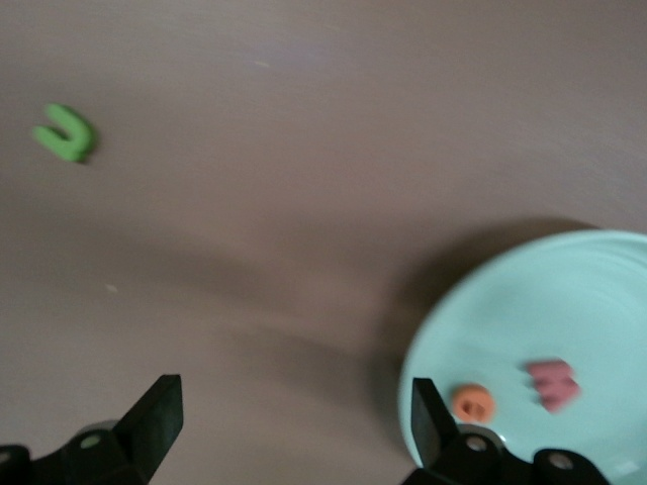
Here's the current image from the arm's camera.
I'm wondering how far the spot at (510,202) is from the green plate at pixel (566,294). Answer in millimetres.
~66 millimetres
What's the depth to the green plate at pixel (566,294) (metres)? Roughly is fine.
~0.23 metres
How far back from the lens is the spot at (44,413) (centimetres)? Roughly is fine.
~27 centimetres
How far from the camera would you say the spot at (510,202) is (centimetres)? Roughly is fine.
~22 centimetres
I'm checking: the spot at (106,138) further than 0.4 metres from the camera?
no
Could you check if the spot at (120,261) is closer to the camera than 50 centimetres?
yes
